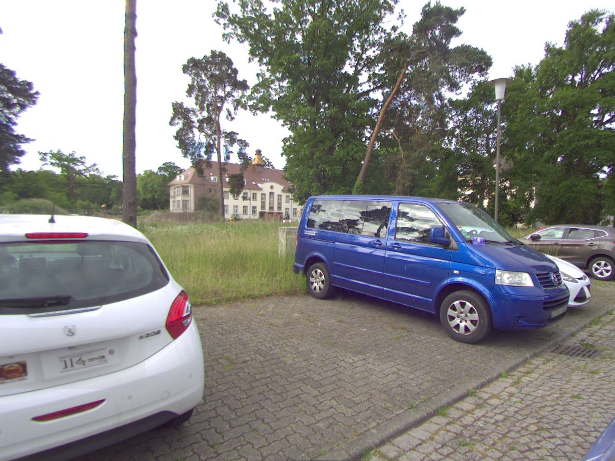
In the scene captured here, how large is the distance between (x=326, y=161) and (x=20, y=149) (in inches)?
1164

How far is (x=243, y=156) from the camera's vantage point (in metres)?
49.6

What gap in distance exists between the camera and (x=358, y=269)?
642cm

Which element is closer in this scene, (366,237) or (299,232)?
(366,237)

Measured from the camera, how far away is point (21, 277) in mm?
2355

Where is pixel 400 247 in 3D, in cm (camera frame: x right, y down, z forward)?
(143, 26, 581)

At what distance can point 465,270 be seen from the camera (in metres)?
4.97

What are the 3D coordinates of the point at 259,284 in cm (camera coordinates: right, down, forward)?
(-93, 102, 749)

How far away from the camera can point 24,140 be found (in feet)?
124

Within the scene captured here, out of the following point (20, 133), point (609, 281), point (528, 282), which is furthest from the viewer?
point (20, 133)

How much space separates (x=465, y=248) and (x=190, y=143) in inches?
1912

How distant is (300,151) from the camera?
123 feet

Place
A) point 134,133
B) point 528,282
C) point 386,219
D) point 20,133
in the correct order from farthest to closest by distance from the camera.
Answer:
point 20,133 → point 134,133 → point 386,219 → point 528,282

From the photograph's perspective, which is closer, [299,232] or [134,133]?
[299,232]

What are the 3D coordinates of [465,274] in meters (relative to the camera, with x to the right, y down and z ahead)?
(2.09, 0.57, 4.98)

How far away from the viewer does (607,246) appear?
35.7 feet

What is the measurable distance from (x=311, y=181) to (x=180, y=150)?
724 inches

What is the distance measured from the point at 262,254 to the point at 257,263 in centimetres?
24

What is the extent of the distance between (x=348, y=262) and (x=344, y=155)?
29.7 meters

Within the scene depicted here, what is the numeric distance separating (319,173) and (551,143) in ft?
101

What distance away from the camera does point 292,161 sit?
40.8 m

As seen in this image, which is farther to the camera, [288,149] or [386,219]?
[288,149]

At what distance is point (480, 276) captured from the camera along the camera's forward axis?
485 centimetres
